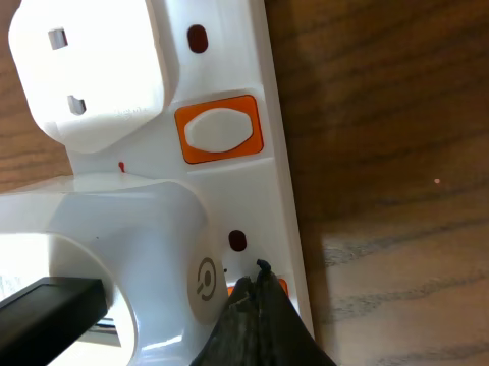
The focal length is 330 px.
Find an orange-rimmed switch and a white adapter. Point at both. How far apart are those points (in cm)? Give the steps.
Orange-rimmed switch: pixel (218, 123), depth ≈ 8.7 cm
White adapter: pixel (87, 54), depth ≈ 8.7 cm
Gap in the image plane ≈ 4.0 cm
Depth gap = 8.7 - 8.7 = 0.0 cm
Total distance = √(gap in the image plane² + depth gap²) = √(4.0² + 0.0²) = 4.0 cm
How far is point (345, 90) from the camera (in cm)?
9.6
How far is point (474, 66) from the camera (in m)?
0.08
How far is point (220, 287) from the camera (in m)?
0.08
